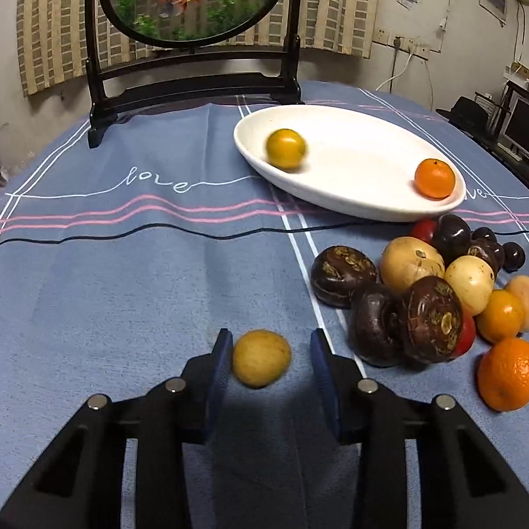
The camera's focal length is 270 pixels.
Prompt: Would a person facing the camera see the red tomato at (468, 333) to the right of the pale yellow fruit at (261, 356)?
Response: no

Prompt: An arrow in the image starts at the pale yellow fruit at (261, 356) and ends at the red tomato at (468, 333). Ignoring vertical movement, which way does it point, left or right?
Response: right

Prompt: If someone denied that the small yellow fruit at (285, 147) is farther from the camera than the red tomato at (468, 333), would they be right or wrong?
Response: wrong

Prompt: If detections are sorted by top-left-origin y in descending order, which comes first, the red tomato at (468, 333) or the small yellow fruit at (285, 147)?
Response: the red tomato

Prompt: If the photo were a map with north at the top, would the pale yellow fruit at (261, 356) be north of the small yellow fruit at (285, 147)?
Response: no

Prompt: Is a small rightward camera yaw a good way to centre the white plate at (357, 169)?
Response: yes

